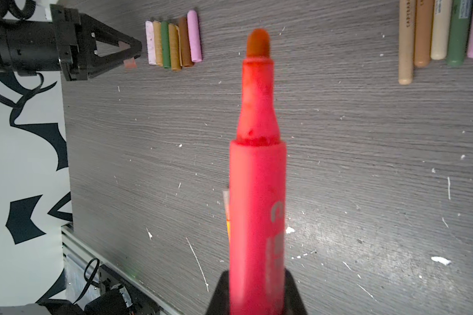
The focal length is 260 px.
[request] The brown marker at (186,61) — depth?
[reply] 13.2 inches
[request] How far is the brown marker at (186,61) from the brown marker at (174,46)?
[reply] 1.2 inches
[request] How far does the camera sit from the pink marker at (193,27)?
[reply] 12.7 inches
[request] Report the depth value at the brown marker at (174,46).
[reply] 13.6 inches
